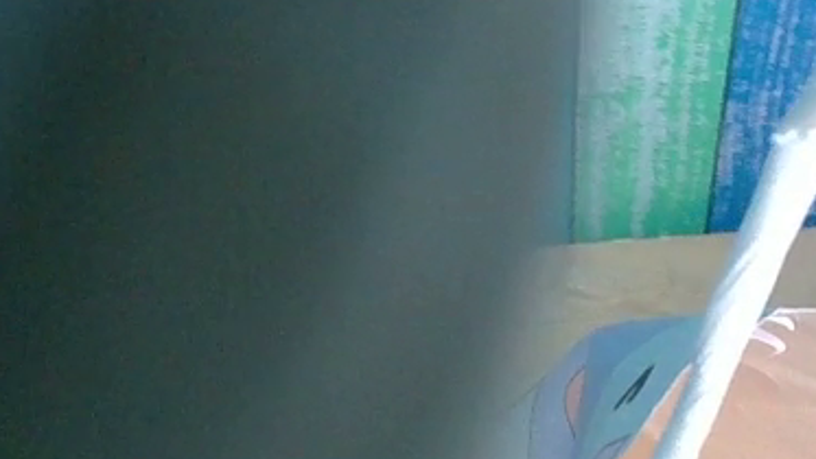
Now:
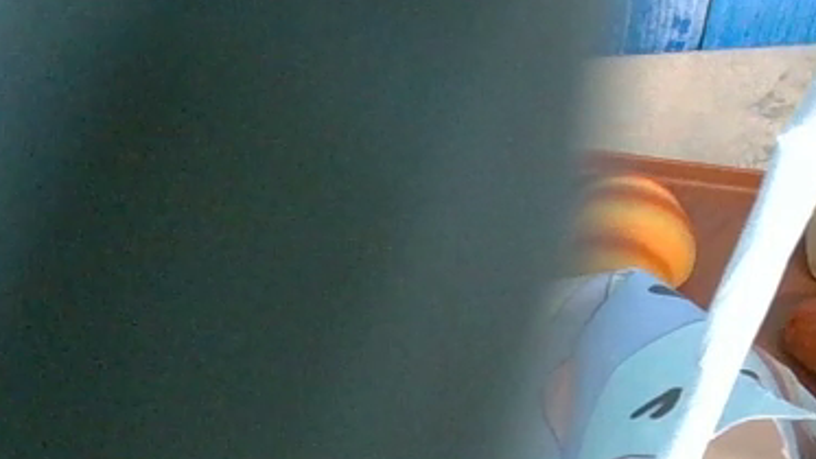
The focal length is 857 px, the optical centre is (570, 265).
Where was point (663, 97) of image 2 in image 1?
[801, 273]
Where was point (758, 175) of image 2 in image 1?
out of view
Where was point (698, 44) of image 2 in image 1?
out of view
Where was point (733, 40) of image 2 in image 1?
out of view
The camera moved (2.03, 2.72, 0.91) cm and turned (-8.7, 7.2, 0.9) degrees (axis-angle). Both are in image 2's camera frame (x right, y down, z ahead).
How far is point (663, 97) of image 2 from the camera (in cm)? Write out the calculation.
In image 1: (801, 273)
Lens distortion: small
Corrected for the turn = (801, 273) rotated by (8.7, -7.2, -0.9) degrees = (689, 141)
Shift in y = 141 - 97 = 44 px
Pixels from centre = 141 - 265 = -124 px
Depth = (focal length × move down - pixels from centre × move ahead) / shift = (857 × 2.72 - (-124) × 0.91) / 44 = (2331.04 - (-112.84)) / 44 = 2443.88 / 44 = 55.5 cm
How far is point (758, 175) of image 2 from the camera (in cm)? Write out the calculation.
In image 1: out of view, so can't triangulate
Depth ≈ 48.9 cm
